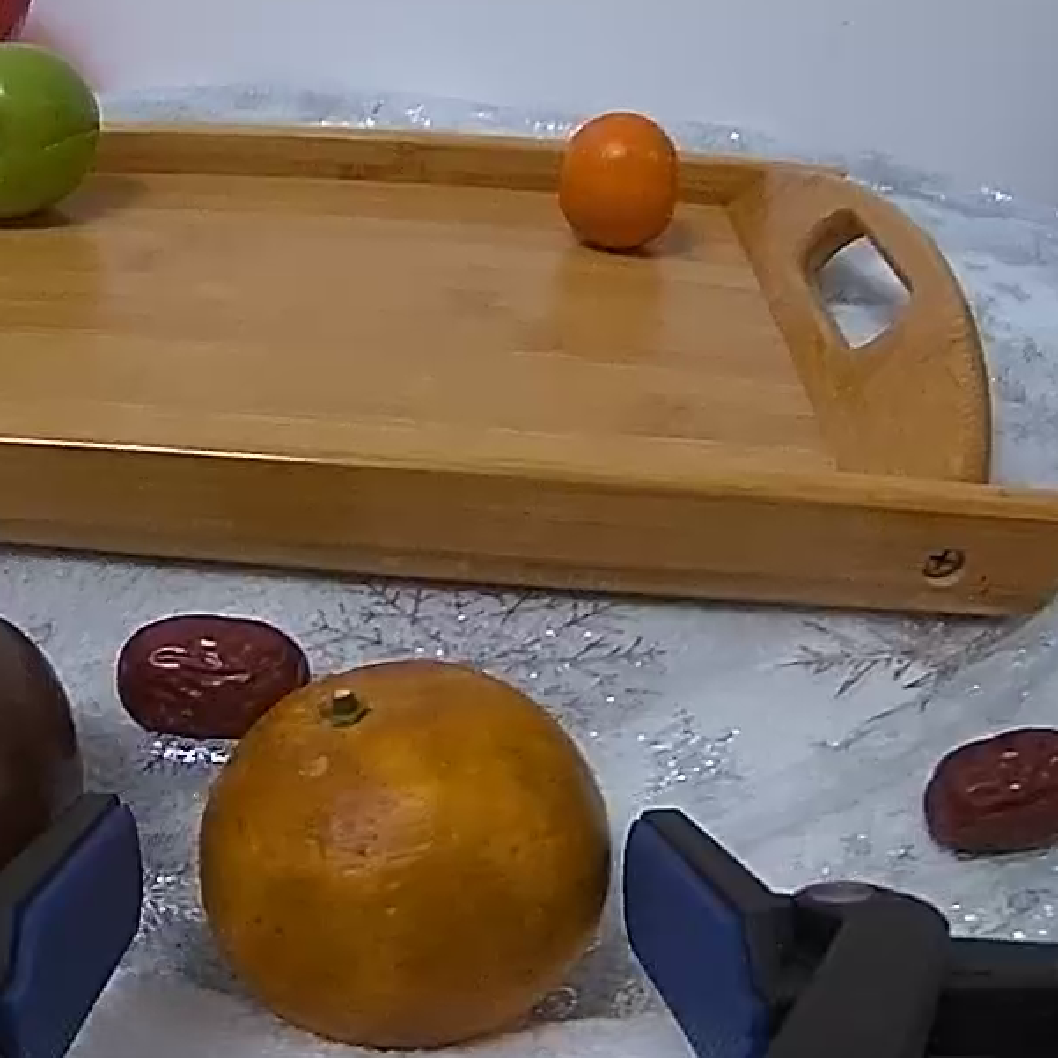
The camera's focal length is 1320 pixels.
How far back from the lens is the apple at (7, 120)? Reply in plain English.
38.2 centimeters.
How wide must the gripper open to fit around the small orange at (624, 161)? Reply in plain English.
Somewhere near 3.5 centimeters.
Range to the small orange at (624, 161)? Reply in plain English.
37.6 centimeters.
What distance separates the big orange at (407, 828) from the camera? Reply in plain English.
That's 12.7 centimeters.
